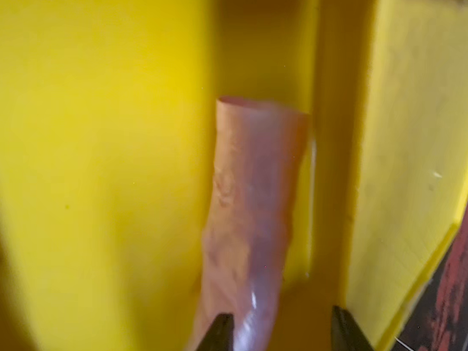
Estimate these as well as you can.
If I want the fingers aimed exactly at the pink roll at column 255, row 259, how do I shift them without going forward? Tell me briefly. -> The move is 0.9 cm to the left and 0.8 cm up.
